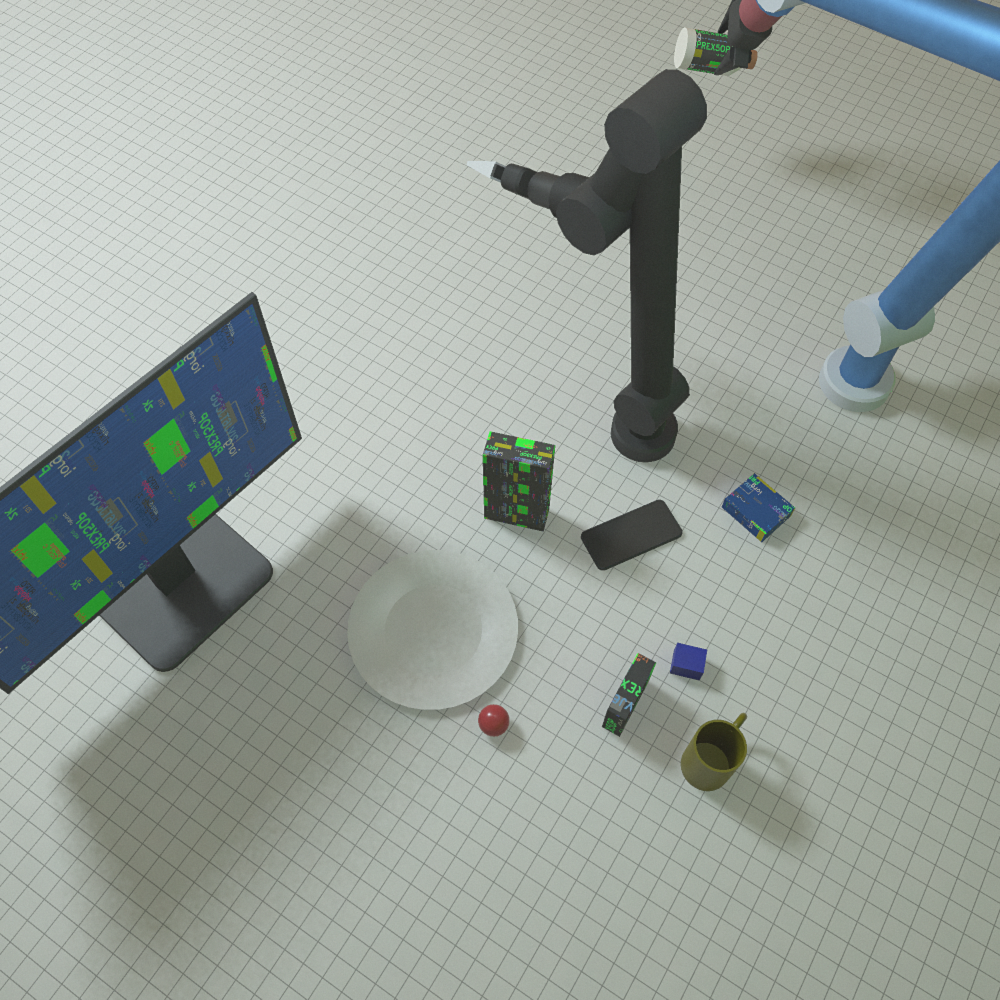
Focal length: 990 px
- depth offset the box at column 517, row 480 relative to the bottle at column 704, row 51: -0.8 ft
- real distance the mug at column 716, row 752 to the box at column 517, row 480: 1.5 ft
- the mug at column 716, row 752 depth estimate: 4.4 ft
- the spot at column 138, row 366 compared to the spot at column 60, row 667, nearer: The spot at column 60, row 667
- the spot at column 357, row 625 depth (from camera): 4.6 ft
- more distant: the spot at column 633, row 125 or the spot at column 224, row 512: The spot at column 224, row 512
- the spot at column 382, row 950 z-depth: 4.0 ft
